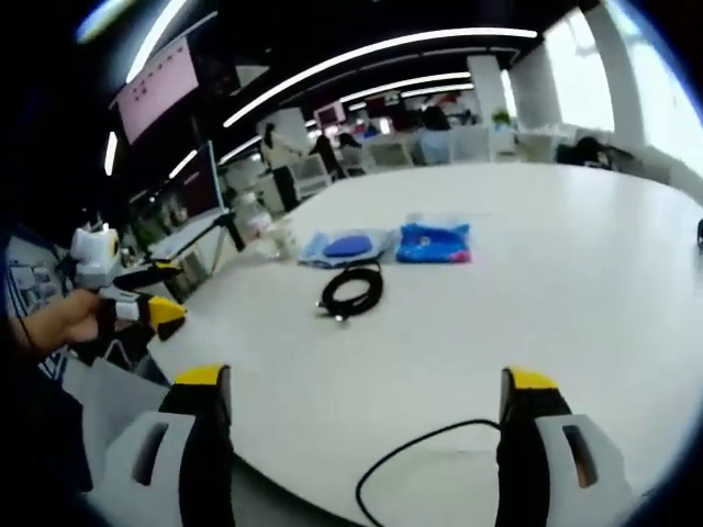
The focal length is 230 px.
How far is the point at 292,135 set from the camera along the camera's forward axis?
469.9cm

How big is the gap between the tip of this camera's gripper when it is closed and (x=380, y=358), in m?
0.138

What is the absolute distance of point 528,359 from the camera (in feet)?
0.620

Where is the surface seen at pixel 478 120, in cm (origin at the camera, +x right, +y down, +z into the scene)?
(278.2, -354.8, 426.4)

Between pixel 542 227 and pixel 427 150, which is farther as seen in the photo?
pixel 427 150

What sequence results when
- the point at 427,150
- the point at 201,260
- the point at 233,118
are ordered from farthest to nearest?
the point at 233,118, the point at 427,150, the point at 201,260

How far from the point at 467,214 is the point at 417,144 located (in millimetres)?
1743

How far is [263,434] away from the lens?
0.640 feet

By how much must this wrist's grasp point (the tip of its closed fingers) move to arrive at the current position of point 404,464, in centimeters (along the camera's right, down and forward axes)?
(2.5, 11.6, 1.8)

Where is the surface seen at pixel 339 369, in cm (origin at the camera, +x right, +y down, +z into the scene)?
(-2.6, 12.0, 25.6)

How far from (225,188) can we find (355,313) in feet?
18.929

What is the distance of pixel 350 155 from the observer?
2.830 meters

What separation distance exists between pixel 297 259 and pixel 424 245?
294 mm

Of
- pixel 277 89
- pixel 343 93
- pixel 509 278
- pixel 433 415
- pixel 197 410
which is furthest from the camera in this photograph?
pixel 343 93

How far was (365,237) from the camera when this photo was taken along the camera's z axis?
19.60 inches

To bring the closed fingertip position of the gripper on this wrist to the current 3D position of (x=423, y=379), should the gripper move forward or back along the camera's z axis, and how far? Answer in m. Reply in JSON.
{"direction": "forward", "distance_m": 0.090}

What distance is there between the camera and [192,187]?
0.669 meters

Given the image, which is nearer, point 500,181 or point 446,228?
point 446,228

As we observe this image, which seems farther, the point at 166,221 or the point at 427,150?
the point at 166,221

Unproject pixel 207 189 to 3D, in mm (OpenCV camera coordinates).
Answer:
(-518, -262, 620)

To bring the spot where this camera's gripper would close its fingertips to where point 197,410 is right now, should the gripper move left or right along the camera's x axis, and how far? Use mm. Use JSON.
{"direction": "left", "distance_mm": 73}

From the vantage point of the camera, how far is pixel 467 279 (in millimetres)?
324

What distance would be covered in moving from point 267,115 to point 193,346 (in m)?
5.836

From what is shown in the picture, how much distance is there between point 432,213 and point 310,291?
1.146 feet

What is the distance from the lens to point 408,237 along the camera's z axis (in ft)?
1.376

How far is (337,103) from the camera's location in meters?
2.803

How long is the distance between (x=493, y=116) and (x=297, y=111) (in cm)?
432.5
